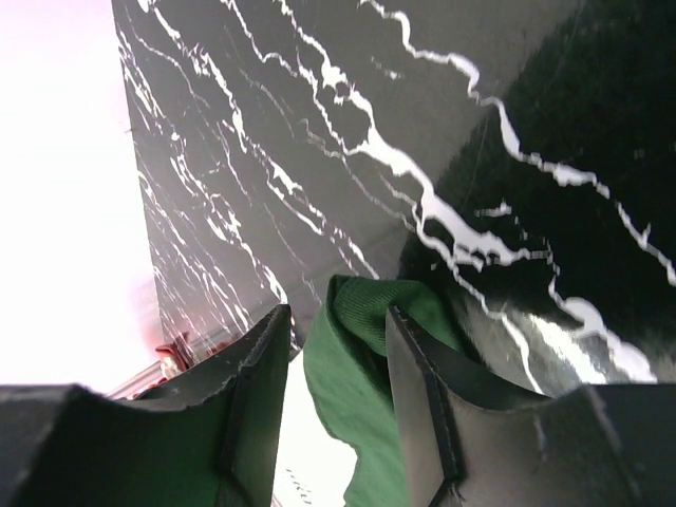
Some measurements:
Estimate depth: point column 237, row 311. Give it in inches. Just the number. 14.3
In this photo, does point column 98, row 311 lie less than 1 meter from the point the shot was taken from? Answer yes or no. Yes.
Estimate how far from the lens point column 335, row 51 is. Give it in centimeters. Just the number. 13.5
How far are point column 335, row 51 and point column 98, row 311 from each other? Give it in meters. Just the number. 0.614
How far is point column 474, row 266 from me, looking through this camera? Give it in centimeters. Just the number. 13.1
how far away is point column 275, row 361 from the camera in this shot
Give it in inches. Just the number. 4.4
